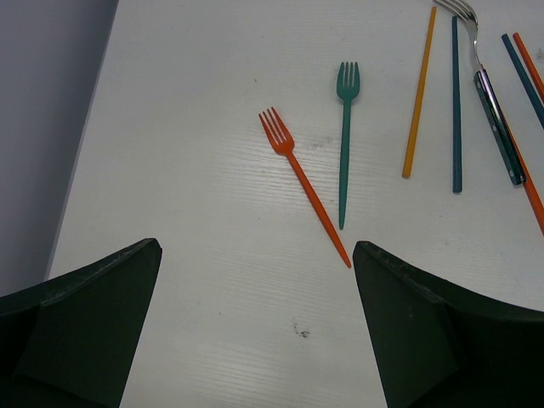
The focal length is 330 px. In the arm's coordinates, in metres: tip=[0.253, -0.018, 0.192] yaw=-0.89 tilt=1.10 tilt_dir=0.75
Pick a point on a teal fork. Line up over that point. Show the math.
Teal fork: at (344, 144)
Spot straight below the gripper: (287, 265)
Offset right in the image ≈ 0.059 m
Offset up in the image ≈ 0.118 m
Image right, in the arm's axes = (cos(yaw), sin(yaw)) = (cos(-0.89), sin(-0.89)) = (0.629, -0.777)
Image up, in the arm's axes = (-sin(yaw), cos(yaw)) = (0.777, 0.629)
Move = offset right · image right + offset up · image up = 0.059 · (0.629, -0.777) + 0.118 · (0.777, 0.629) = (0.129, 0.028) m
Target = tip + move = (0.253, -0.018) + (0.129, 0.028) = (0.382, 0.010) m
Length of the move = √(0.129² + 0.028²) = 0.132 m
Lined up before the move (within 0.02 m)? 0.132 ≥ 0.02, so no
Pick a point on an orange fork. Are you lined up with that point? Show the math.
Orange fork: at (308, 191)
Spot straight below the gripper: (287, 265)
Offset right in the image ≈ 0.022 m
Offset up in the image ≈ 0.071 m
Image right, in the arm's axes = (cos(yaw), sin(yaw)) = (cos(-0.89), sin(-0.89)) = (0.629, -0.777)
Image up, in the arm's axes = (-sin(yaw), cos(yaw)) = (0.777, 0.629)
Move = offset right · image right + offset up · image up = 0.022 · (0.629, -0.777) + 0.071 · (0.777, 0.629) = (0.069, 0.028) m
Target = tip + move = (0.253, -0.018) + (0.069, 0.028) = (0.322, 0.010) m
Length of the move = √(0.069² + 0.028²) = 0.074 m
Lined up (within 0.02 m)? 0.074 ≥ 0.02, so no
